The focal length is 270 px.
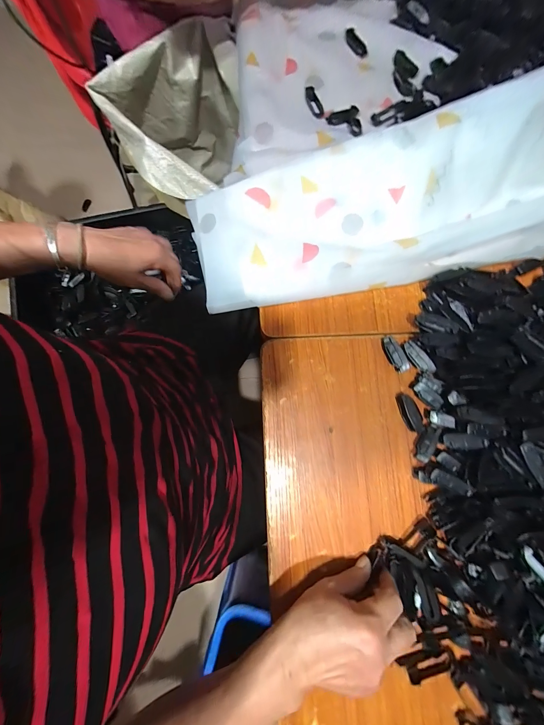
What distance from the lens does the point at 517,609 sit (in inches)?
11.11

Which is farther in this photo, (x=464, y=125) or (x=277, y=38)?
(x=277, y=38)

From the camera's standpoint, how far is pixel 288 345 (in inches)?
14.15

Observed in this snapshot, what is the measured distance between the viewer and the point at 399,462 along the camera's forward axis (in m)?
0.33

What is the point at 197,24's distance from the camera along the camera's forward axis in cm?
49.6

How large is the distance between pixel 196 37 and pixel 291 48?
204 millimetres

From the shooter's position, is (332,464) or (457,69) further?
(457,69)

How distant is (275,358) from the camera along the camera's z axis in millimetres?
357

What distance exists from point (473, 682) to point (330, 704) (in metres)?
0.15

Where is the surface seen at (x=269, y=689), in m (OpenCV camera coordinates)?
(-0.002, 0.278, 0.227)

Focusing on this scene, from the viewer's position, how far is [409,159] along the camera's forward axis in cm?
35.3

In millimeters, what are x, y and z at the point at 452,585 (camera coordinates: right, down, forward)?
(190, 235, 282)

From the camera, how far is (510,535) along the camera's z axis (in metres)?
0.29

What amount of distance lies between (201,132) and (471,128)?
0.67m

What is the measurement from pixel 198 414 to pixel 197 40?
2.333 feet

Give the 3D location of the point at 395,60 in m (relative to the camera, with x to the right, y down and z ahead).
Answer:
(0.203, -0.495, 0.439)

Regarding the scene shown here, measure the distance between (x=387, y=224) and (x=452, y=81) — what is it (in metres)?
0.28

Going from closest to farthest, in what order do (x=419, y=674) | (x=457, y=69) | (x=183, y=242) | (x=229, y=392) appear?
(x=419, y=674) < (x=457, y=69) < (x=183, y=242) < (x=229, y=392)

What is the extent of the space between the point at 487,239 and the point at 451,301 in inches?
4.32

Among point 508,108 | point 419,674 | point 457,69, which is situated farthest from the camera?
point 457,69

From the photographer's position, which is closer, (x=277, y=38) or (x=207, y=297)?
(x=207, y=297)

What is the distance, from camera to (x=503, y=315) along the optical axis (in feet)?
1.06

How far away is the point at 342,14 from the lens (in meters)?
0.46
